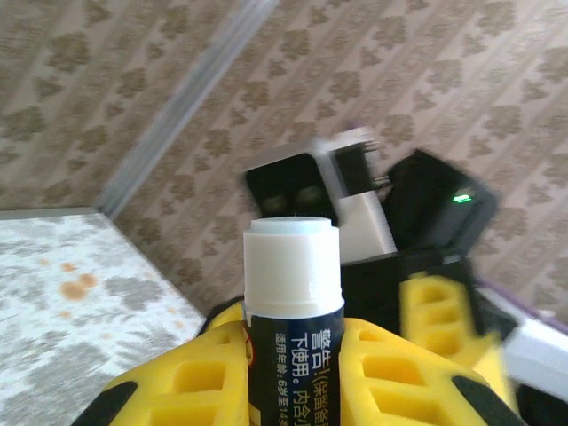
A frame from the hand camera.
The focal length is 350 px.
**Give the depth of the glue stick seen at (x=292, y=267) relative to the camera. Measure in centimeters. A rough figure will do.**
approximately 7 centimetres

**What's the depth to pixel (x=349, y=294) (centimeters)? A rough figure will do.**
approximately 16 centimetres

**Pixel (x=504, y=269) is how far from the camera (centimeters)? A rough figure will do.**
approximately 67 centimetres

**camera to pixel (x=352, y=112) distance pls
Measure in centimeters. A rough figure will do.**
approximately 72 centimetres

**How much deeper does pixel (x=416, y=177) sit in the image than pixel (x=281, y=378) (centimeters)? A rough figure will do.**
approximately 15 centimetres

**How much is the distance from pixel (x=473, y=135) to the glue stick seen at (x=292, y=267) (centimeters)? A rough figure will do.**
approximately 72 centimetres

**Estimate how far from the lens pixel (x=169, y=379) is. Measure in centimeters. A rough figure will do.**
approximately 6 centimetres

